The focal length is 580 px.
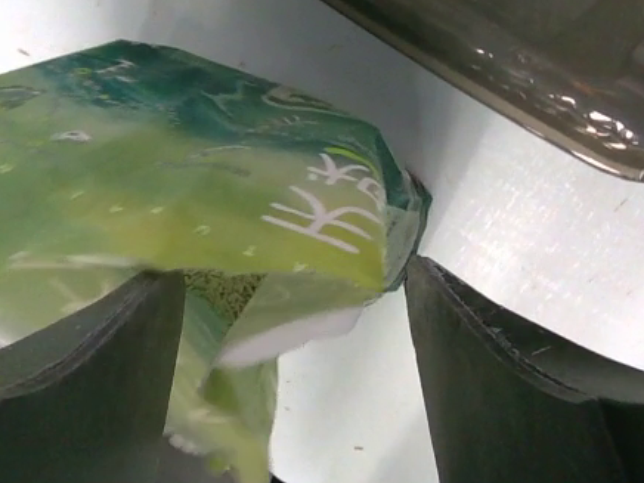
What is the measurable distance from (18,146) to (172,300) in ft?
0.242

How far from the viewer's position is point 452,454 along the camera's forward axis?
0.111 m

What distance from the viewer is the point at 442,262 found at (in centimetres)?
35.4

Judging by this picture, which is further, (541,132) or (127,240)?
(541,132)

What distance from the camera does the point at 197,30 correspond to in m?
0.349

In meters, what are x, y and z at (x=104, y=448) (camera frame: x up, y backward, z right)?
(-0.032, -0.091, -0.034)

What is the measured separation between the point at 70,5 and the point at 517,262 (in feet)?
1.075

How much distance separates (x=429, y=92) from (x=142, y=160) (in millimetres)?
199

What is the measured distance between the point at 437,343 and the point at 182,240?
0.234ft

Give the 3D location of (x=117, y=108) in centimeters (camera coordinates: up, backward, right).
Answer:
(4.8, -20.2, -7.3)

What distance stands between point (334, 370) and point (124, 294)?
0.971 feet

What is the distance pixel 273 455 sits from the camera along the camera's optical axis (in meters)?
0.430

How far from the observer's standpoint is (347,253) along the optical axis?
17.0 centimetres

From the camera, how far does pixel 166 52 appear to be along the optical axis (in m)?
0.267

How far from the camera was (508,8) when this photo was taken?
0.298 metres

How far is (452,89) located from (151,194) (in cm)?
21.4

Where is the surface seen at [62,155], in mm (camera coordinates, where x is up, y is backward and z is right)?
(25, -166, -77)

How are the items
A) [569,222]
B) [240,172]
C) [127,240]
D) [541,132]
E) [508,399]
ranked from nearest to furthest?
[508,399]
[127,240]
[240,172]
[541,132]
[569,222]

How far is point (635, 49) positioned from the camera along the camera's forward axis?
0.235 meters

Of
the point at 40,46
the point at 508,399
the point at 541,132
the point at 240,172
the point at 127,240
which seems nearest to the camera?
the point at 508,399

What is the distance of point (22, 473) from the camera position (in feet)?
0.211

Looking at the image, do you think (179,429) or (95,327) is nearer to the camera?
(95,327)

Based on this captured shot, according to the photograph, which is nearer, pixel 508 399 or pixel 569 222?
pixel 508 399
